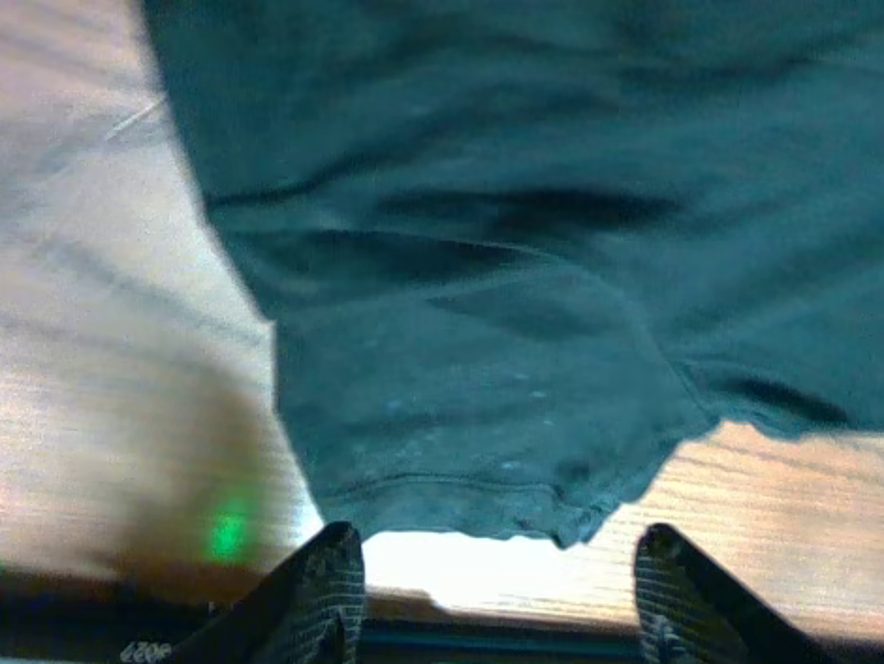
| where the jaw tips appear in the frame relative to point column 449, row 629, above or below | above |
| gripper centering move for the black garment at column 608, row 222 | right: 32 mm and up: 24 mm |
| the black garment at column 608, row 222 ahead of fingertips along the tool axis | 106 mm |
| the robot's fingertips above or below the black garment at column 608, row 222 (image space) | below |
